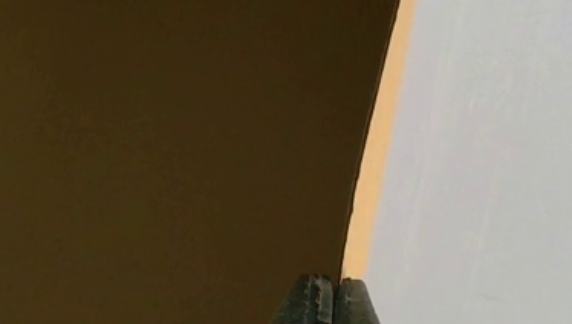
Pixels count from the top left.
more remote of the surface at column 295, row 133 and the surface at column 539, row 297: the surface at column 539, row 297
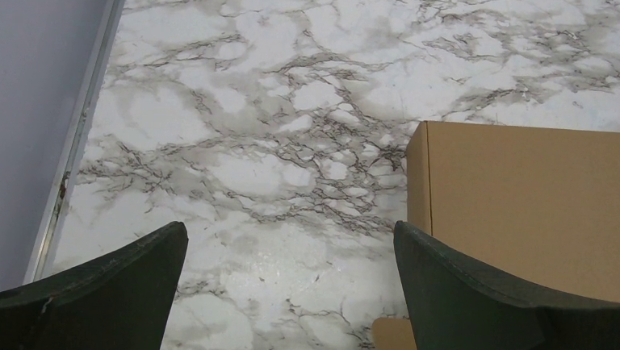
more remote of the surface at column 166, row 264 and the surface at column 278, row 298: the surface at column 278, row 298
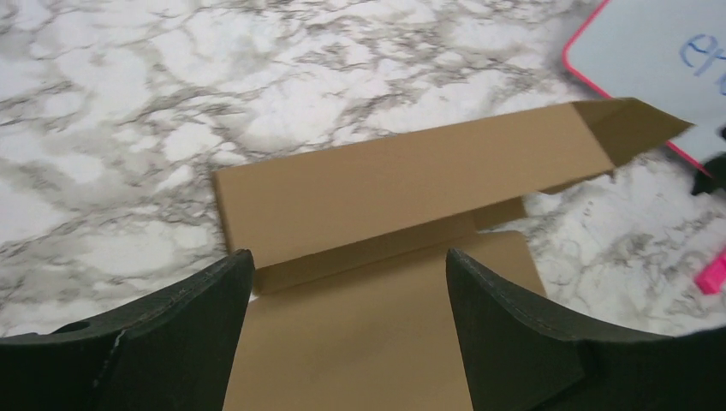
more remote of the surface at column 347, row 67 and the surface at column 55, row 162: the surface at column 347, row 67
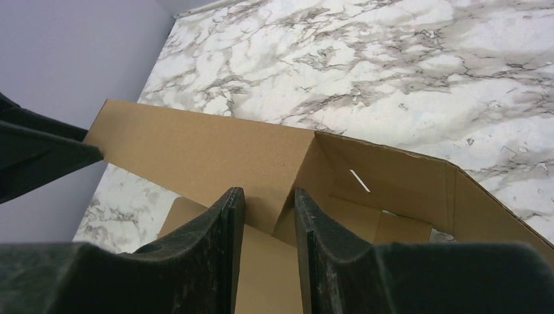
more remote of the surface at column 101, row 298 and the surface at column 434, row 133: the surface at column 434, row 133
